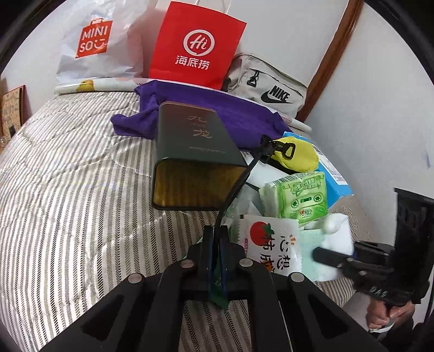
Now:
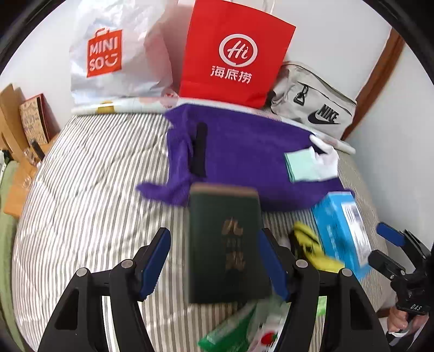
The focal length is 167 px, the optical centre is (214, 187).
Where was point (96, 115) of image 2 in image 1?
[76, 93]
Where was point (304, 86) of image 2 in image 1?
[256, 71]
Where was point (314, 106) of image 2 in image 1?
[265, 87]
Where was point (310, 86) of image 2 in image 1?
[261, 71]
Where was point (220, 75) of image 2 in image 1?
[183, 63]
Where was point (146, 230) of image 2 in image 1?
[115, 153]
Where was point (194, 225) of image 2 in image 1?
[163, 116]
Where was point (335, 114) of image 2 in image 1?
[287, 94]
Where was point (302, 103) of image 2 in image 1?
[254, 85]
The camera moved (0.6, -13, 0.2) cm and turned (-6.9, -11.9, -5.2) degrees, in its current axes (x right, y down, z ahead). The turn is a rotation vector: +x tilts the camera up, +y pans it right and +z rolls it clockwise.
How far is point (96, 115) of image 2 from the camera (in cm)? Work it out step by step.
Match in image 1: (76, 93)
Lens distortion: too large to triangulate
Estimated depth ≈ 28.0 cm
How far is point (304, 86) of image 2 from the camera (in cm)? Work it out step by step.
Match in image 1: (256, 71)
Lens distortion: too large to triangulate
Estimated depth ≈ 34.2 cm
